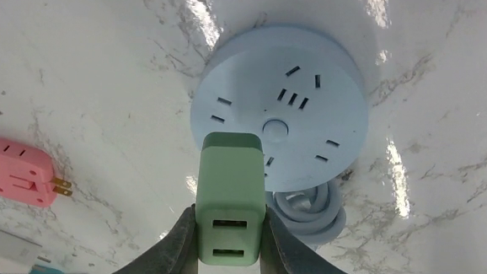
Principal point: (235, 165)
The camera defines the axes x right, y up, z backward. What's the position of the round blue socket relative to it in mm?
(26, 29, -178)
In the camera's frame, with x right, y up, z backward, what is the (x, y, z) position of the green plug in mm?
(-2, 0, -133)
